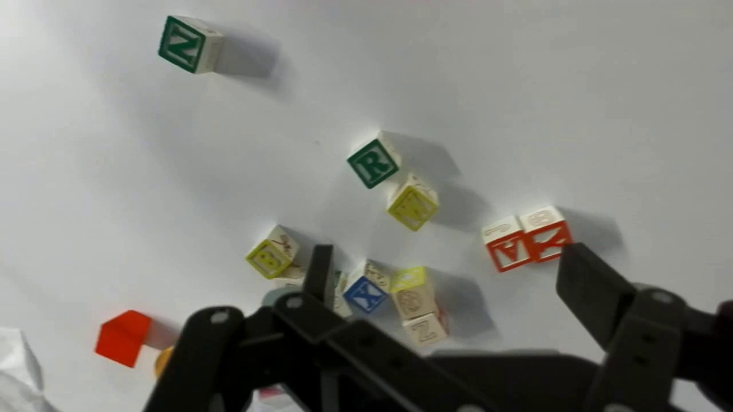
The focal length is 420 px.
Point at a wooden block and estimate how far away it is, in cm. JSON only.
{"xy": [192, 42], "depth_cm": 29.6}
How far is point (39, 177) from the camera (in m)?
0.385
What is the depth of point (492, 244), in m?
0.339
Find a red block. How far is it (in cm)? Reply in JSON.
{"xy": [123, 332], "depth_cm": 41.1}
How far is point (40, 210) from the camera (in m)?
0.399
